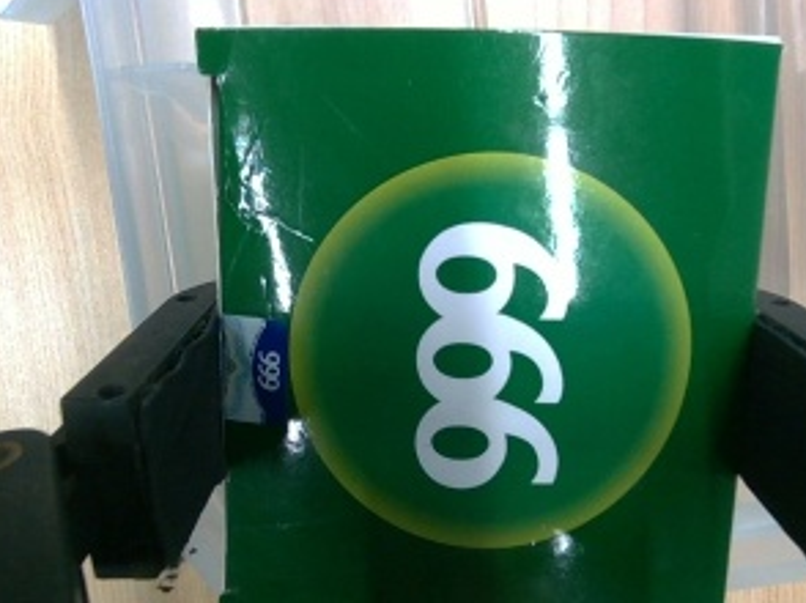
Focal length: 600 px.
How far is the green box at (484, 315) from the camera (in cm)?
8.0
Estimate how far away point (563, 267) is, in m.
0.075
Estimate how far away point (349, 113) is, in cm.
7.3
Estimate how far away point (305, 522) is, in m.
0.082
